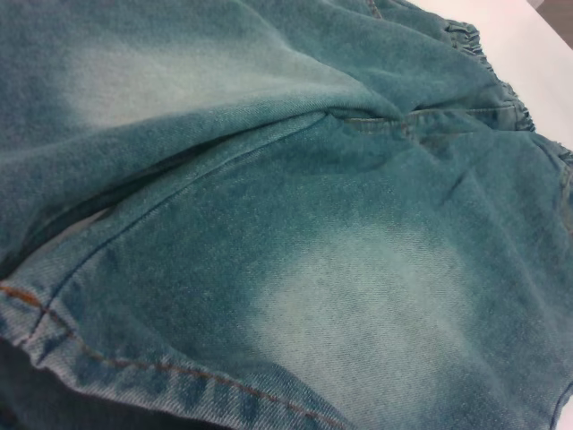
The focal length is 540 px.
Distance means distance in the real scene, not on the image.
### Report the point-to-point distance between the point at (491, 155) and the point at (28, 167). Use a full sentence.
The segment joining the point at (491, 155) and the point at (28, 167) has a length of 0.325 m.

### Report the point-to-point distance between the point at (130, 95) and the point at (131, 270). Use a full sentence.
The segment joining the point at (130, 95) and the point at (131, 270) has a length of 0.105 m.

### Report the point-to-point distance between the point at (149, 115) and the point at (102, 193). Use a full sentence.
The segment joining the point at (149, 115) and the point at (102, 193) has a length of 0.074 m.

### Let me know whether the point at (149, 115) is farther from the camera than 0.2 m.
Yes.

